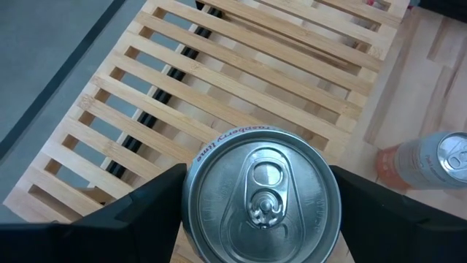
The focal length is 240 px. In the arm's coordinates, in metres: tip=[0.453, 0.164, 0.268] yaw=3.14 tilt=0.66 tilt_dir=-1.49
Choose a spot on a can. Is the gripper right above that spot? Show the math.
Can: pixel (263, 193)
Where the gripper would land: (257, 174)
Error right in the picture ~ 0.001 m
Error up in the picture ~ -0.010 m
Picture right, in the arm's axes = (cos(yaw), sin(yaw)) = (cos(3.14), sin(3.14)) = (-1.000, 0.002)
Picture up, in the arm's axes = (-sin(yaw), cos(yaw)) = (-0.002, -1.000)
Move = error right * picture right + error up * picture up = 0.001 * (-1.000, 0.002) + (-0.010) * (-0.002, -1.000) = (-0.001, 0.010) m
Goal = tip + move = (0.453, 0.164) + (-0.001, 0.010) = (0.452, 0.174) m
Length of the move = sqrt((-0.001)**2 + 0.010**2) = 0.010 m
Lined up (within 0.02 m)? 0.010 < 0.02, so yes
